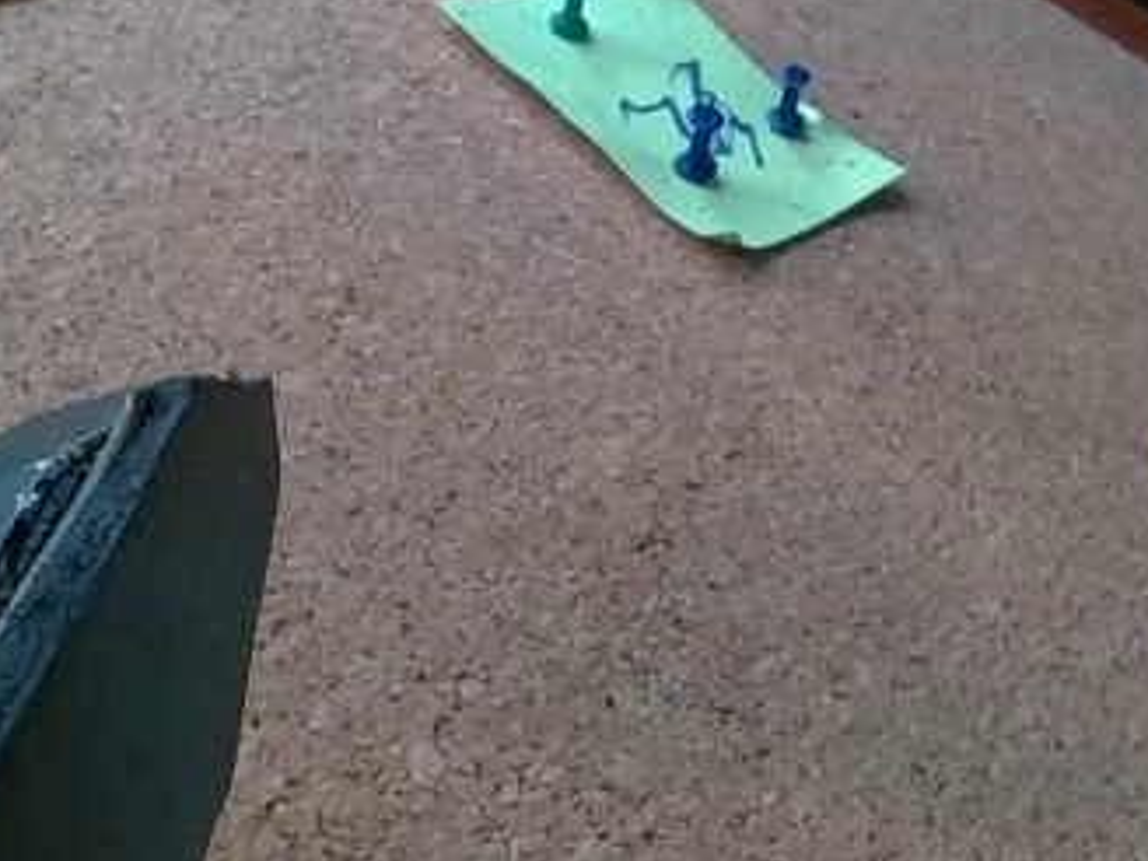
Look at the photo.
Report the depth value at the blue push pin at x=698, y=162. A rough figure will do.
238mm
